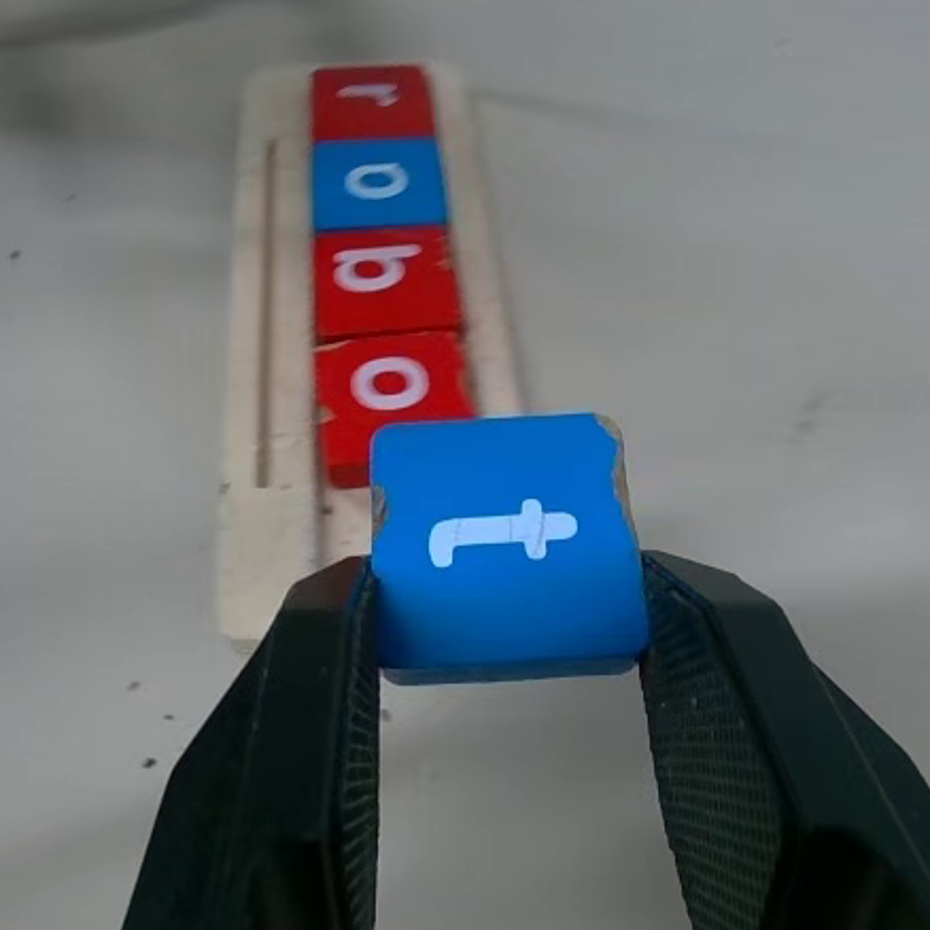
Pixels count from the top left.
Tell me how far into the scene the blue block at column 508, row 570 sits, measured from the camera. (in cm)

Approximately 9.3 centimetres

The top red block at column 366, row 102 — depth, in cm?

Approximately 21.6 centimetres

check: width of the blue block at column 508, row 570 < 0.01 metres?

No

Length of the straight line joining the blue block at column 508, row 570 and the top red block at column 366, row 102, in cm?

Approximately 16.7 centimetres

